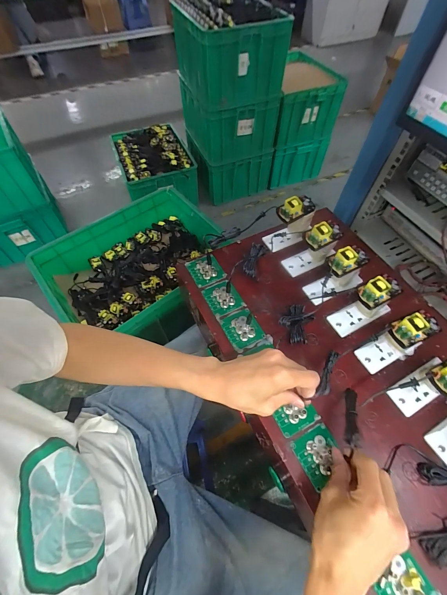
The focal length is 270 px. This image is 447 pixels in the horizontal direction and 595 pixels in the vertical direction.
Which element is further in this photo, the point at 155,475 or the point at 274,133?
the point at 274,133

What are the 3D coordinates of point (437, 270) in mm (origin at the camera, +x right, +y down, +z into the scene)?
(500, -63, 631)

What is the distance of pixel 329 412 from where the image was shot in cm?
41.5

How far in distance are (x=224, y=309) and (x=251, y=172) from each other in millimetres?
1421

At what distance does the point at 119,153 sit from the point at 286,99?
3.185 ft

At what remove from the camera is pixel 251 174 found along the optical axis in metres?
1.68

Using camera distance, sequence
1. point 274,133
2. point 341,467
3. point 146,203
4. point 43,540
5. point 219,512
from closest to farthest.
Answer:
1. point 43,540
2. point 341,467
3. point 219,512
4. point 146,203
5. point 274,133

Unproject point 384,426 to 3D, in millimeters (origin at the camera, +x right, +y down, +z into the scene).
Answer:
(245, 195, 409)

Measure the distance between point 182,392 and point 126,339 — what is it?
313 millimetres

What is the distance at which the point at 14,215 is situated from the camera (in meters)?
1.29

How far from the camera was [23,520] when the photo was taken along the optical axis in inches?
10.25

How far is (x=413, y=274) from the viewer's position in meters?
0.62

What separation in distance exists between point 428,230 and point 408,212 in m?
0.05

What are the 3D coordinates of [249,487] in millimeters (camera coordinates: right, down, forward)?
(94, 696, 989)

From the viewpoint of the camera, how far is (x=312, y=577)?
0.884ft

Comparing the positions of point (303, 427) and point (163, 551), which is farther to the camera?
point (163, 551)

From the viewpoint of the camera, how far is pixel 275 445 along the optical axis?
1.286ft

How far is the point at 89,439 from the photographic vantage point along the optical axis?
486 mm

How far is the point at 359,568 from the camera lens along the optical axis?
10.60 inches

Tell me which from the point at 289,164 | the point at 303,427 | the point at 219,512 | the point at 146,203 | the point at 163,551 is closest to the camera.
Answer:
the point at 303,427

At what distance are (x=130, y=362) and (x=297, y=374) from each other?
0.22 meters

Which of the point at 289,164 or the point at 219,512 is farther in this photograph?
the point at 289,164

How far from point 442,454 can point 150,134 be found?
1936 millimetres
